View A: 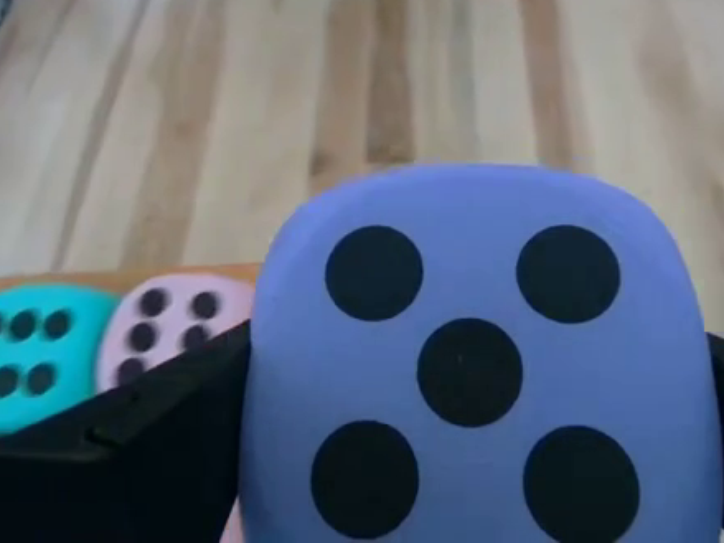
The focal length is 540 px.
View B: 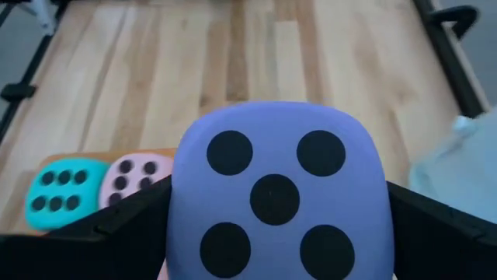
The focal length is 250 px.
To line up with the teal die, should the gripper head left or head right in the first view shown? Left
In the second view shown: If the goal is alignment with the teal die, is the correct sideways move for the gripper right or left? Left
